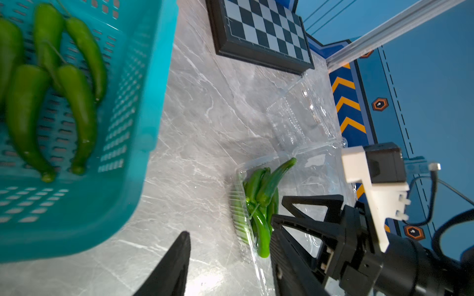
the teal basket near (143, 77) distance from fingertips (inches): 5.3
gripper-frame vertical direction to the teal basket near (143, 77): up
